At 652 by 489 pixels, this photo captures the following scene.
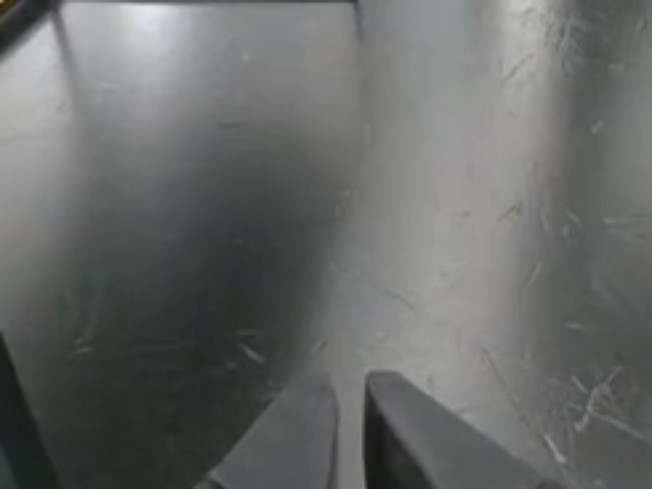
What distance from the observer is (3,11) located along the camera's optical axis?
1.752ft

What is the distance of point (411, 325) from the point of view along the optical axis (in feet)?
0.920

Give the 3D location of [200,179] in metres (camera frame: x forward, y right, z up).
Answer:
(0.361, -0.053, 0.027)

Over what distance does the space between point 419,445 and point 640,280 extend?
23.0cm

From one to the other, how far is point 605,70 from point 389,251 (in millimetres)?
171

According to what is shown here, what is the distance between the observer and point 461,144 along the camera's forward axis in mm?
370

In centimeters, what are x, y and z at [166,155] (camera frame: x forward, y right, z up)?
(37.7, -7.1, 3.9)

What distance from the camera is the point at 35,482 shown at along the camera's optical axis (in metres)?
0.186

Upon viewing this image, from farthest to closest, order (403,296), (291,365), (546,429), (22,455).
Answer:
(403,296), (291,365), (546,429), (22,455)

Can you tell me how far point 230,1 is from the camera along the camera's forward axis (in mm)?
518

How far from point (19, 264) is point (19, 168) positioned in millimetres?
74

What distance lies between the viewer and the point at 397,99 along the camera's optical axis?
0.407m

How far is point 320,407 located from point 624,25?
41.3 centimetres

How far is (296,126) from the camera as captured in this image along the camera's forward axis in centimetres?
39.2

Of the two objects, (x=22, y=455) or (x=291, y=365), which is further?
(x=291, y=365)

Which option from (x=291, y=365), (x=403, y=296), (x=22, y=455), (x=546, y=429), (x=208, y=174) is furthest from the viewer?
(x=208, y=174)

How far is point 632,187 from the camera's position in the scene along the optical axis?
1.103 feet

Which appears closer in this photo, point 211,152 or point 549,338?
point 549,338

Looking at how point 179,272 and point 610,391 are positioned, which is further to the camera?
point 179,272

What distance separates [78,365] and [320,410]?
0.656ft

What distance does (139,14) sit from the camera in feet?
1.684

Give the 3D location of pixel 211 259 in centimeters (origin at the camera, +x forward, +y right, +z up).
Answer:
(31.6, -4.3, -0.6)

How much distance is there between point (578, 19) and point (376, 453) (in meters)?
0.417
